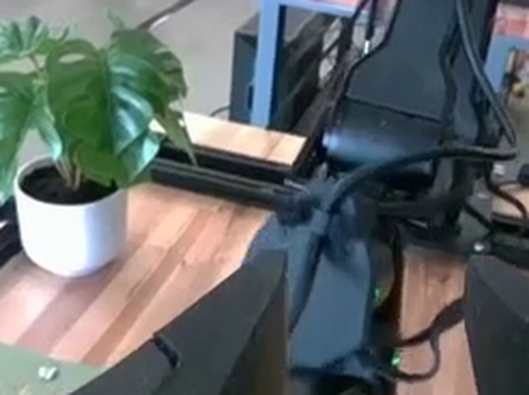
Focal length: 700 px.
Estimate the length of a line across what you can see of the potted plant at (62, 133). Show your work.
Real size ≈ 18.0 cm
Opposite edges: (13, 196), (143, 31)
Size in the image = √((143 − 13)² + (196 − 31)²) = 210 px
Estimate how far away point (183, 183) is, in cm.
77.4
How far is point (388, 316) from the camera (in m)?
0.364
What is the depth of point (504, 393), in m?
0.089
